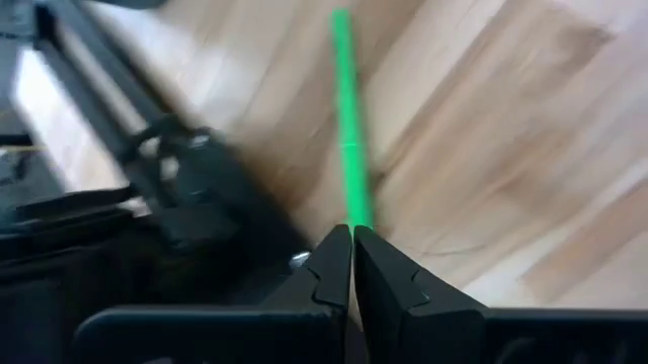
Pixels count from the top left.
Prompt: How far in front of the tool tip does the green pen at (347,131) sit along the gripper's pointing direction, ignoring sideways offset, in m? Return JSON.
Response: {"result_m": 0.090}

